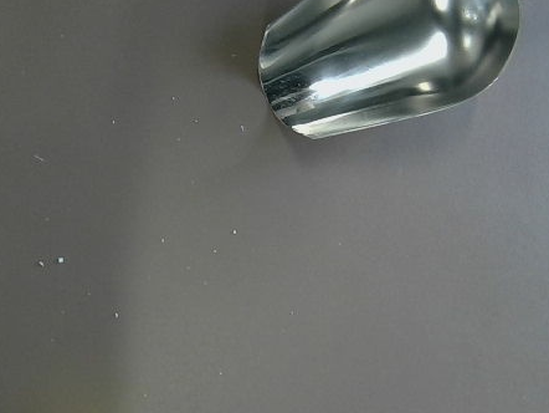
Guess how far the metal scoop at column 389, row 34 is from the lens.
around 33.0 cm
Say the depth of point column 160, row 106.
around 34.2 cm
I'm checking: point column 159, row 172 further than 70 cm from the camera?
no
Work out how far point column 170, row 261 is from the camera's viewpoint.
around 34.9 cm
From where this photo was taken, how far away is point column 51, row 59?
around 33.4 cm
